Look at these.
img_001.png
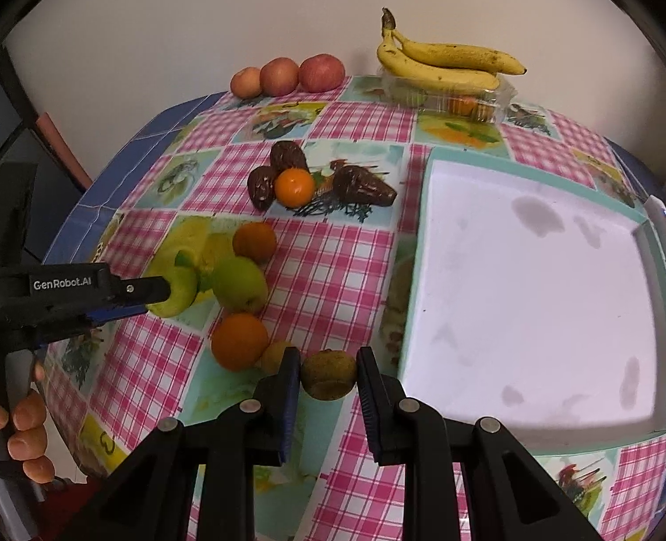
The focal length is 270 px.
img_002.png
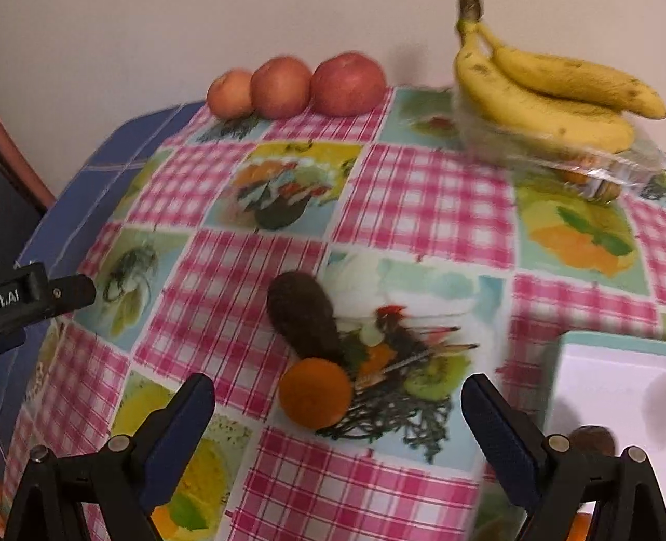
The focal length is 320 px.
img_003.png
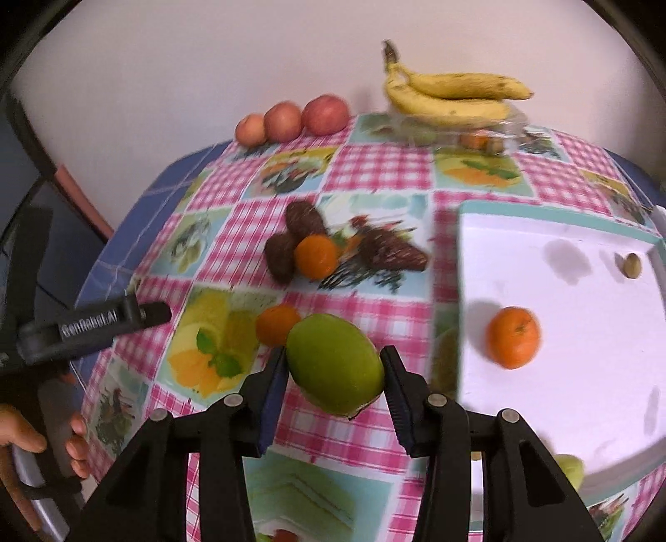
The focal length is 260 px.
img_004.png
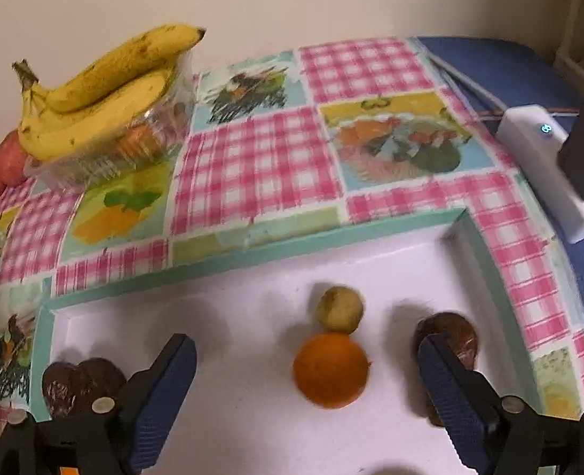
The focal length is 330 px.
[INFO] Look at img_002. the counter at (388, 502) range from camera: 128 mm.
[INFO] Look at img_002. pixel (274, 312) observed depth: 172 mm.
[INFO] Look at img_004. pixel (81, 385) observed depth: 147 mm.
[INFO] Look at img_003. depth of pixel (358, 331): 108 mm.
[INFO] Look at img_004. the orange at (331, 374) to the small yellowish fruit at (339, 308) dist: 33 mm.
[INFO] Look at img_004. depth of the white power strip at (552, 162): 176 mm.
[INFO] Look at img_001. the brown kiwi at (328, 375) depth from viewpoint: 102 mm.
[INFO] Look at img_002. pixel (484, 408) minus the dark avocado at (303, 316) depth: -80 mm.
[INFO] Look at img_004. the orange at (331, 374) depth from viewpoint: 134 mm.
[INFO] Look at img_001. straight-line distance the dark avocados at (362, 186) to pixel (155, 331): 224 mm.
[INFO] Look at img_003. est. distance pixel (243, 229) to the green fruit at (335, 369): 242 mm.
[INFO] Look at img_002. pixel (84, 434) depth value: 175 mm.
